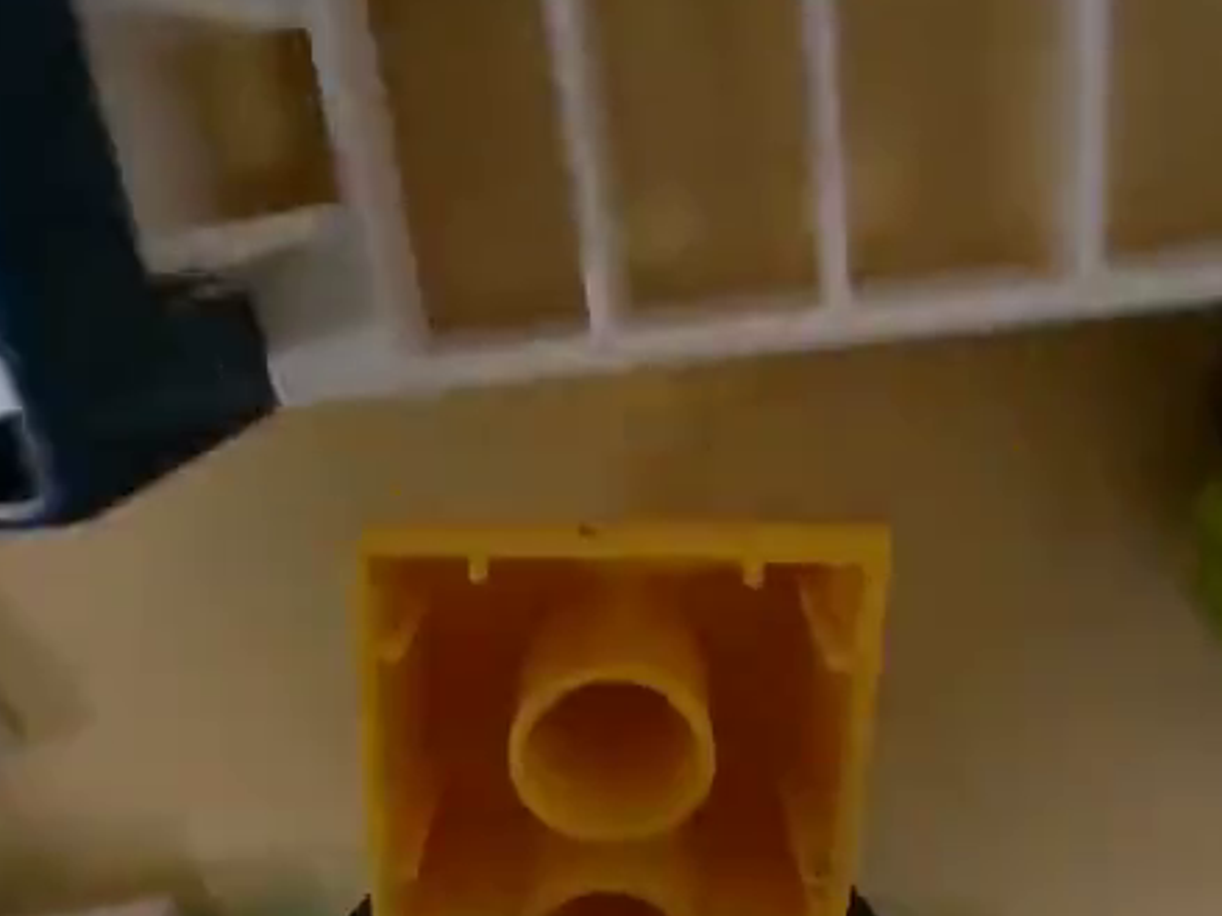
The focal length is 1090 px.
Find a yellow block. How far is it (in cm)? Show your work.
Location: (613, 889)
Endpoints: (371, 865), (853, 865)
Size in the image = 853 - 371 = 482 px
Real size ≈ 3.1 cm
Depth = focal length × real size / size in the image = 1090 × 3.1 / 482 = 7.0 cm
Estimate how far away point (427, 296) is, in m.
0.09
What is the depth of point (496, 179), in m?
0.09
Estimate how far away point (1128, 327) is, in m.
0.09
